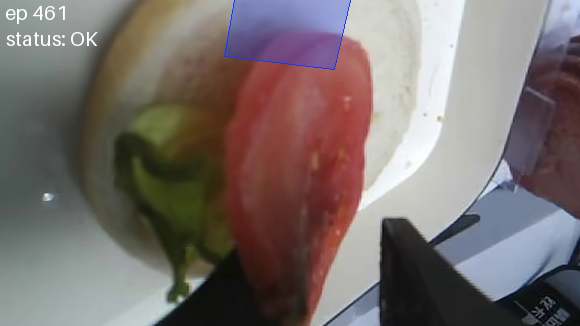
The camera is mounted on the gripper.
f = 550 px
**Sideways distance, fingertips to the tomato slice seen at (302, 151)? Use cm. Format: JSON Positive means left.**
{"left_cm": 0.6}

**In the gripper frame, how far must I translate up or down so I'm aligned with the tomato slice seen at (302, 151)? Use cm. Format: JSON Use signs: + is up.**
{"up_cm": 3.1}

